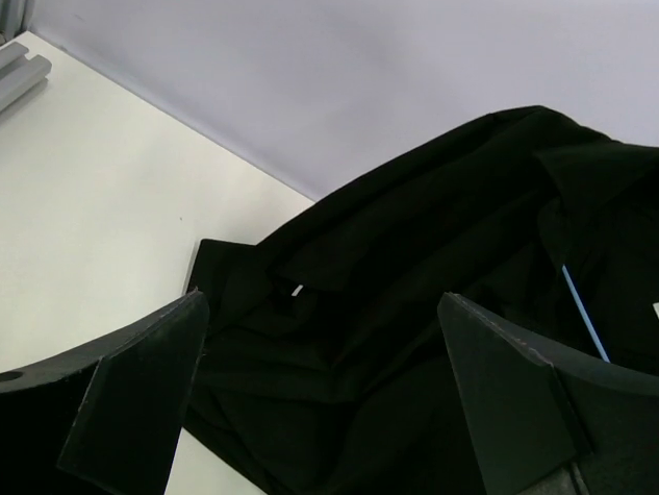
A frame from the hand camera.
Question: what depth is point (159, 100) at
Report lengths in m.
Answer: 0.613m

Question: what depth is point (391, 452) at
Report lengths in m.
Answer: 0.357m

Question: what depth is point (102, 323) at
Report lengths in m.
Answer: 0.372m

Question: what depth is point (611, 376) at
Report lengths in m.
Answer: 0.073m

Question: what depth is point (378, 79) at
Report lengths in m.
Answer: 0.596m

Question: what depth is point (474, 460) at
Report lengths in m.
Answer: 0.324m

